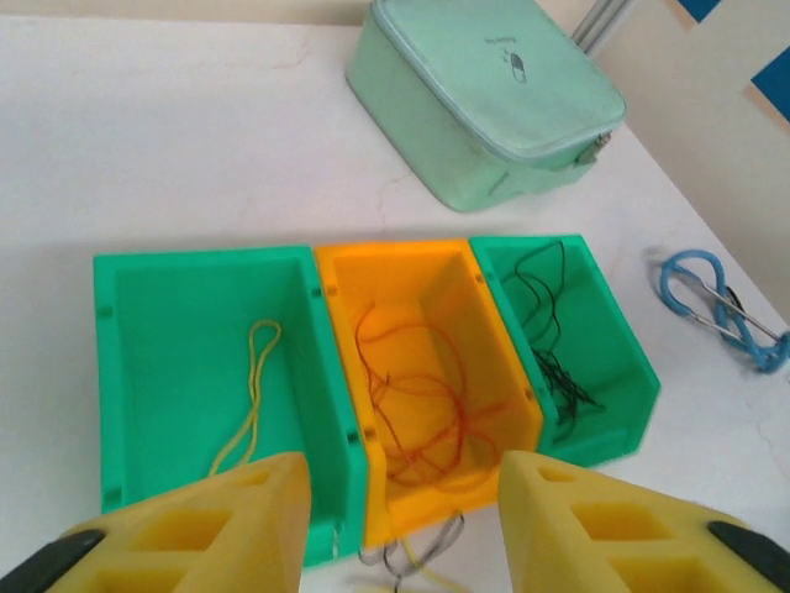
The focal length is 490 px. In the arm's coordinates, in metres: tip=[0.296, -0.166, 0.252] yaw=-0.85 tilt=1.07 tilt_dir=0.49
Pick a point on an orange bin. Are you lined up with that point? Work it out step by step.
Orange bin: pixel (372, 278)
Spot straight below the gripper: (248, 563)
Offset right in the picture: about 0.054 m
Offset up in the picture: about 0.181 m
Picture right, in the arm's axes = (cos(yaw), sin(yaw)) = (cos(-0.85), sin(-0.85)) = (0.660, -0.751)
Picture up, in the arm's axes = (-sin(yaw), cos(yaw)) = (0.751, 0.660)
Move = offset right * picture right + offset up * picture up = 0.054 * (0.660, -0.751) + 0.181 * (0.751, 0.660) = (0.172, 0.079) m
Goal = tip + move = (0.296, -0.166) + (0.172, 0.079) = (0.468, -0.087) m
Distance to move = sqrt(0.172^2 + 0.079^2) = 0.189 m
Lined up (within 0.02 m)? 0.189 >= 0.02, so no
